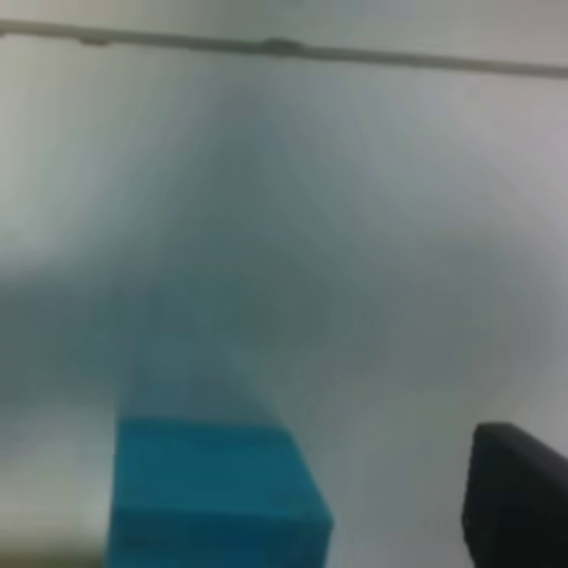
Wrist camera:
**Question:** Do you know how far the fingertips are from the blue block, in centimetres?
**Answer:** 1.5 cm

